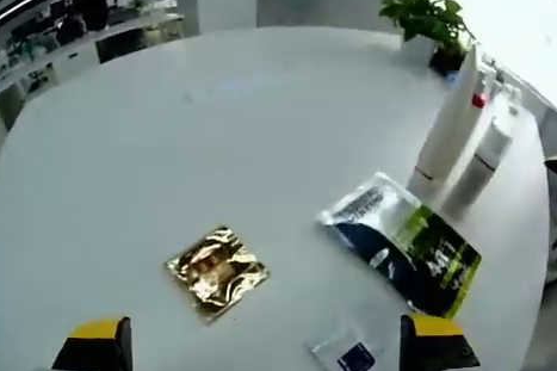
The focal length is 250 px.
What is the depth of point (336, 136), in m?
0.315
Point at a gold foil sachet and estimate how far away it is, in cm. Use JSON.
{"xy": [215, 271], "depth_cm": 19.3}
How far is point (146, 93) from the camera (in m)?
0.414
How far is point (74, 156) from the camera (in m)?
0.292
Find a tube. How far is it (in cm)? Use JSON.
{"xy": [447, 123], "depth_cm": 17.3}
